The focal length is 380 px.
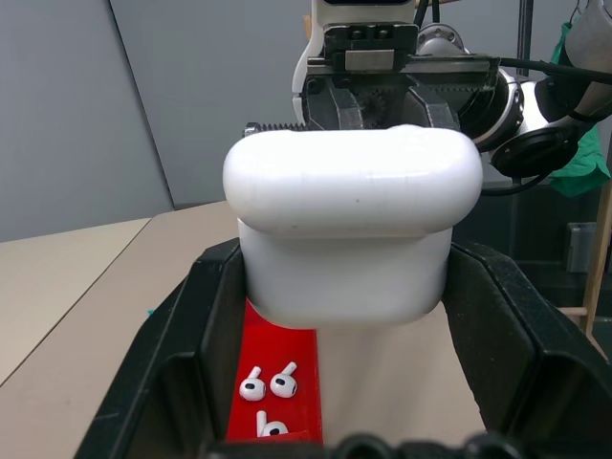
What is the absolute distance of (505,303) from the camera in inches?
2.62

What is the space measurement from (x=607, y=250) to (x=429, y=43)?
118.6 centimetres

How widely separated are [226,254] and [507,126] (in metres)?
0.268

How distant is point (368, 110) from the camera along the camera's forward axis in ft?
0.520

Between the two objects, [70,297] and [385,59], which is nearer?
[385,59]

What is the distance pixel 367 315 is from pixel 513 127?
0.256 metres

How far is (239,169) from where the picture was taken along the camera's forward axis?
0.070 metres

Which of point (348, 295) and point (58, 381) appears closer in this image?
point (348, 295)

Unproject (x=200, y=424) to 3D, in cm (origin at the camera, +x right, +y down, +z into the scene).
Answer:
(-1.9, 3.4, 6.7)

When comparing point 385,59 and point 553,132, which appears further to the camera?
point 553,132

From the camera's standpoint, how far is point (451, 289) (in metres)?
0.088

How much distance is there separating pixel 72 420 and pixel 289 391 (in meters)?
0.163

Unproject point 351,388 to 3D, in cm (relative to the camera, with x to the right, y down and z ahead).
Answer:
(3.0, 10.5, 24.9)

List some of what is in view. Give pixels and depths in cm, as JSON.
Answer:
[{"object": "shallow red tray", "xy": [304, 416], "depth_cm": 23.3}]

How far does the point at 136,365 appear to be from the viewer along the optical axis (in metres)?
0.061

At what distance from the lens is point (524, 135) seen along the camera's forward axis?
0.919 feet

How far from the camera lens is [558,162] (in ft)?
0.945

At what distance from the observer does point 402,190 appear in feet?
0.224
